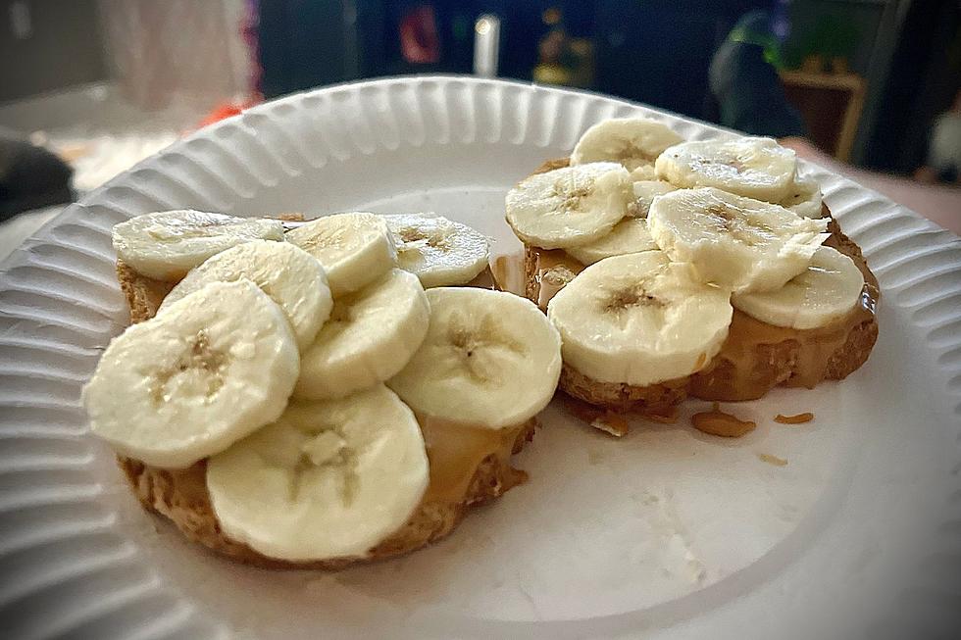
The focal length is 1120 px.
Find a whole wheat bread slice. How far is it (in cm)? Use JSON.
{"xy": [721, 369], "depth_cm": 22.6}
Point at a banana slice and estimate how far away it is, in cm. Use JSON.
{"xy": [323, 477], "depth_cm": 18.2}
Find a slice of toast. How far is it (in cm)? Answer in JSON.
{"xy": [202, 516], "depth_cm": 18.9}
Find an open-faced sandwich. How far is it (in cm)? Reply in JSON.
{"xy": [315, 383], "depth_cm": 18.9}
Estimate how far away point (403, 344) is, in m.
0.193
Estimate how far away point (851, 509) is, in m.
0.207
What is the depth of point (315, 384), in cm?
18.9
